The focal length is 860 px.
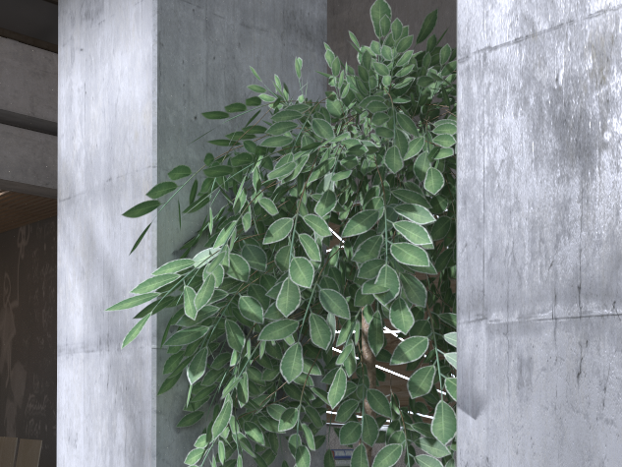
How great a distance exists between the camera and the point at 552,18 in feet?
3.82

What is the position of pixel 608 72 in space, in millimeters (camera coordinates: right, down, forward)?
(358, -189, 1096)

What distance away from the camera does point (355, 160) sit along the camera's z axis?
136 cm

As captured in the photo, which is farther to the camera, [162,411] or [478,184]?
[162,411]

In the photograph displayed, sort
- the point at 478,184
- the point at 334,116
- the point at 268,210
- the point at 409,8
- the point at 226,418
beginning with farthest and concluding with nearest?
the point at 409,8 → the point at 334,116 → the point at 268,210 → the point at 226,418 → the point at 478,184

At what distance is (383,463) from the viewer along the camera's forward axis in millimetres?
1341

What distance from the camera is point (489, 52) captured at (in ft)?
4.03

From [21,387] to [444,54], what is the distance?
803 cm

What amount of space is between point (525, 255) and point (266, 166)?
75 cm

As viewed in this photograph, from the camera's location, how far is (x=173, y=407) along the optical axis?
5.67ft

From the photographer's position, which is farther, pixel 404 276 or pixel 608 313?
pixel 404 276

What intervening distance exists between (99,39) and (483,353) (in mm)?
1236

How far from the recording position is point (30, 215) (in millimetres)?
8429

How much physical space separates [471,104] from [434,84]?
1.31 ft

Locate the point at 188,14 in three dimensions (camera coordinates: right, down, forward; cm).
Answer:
(-26, -45, 191)

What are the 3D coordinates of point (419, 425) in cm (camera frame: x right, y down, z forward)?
(17, 31, 136)

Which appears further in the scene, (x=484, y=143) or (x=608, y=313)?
(x=484, y=143)

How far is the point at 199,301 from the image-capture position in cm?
138

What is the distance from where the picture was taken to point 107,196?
6.25ft

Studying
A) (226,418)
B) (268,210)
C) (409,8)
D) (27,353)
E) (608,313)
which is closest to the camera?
(608,313)

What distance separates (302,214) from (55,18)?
7005mm

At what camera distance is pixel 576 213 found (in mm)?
1095

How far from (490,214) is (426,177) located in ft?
0.70
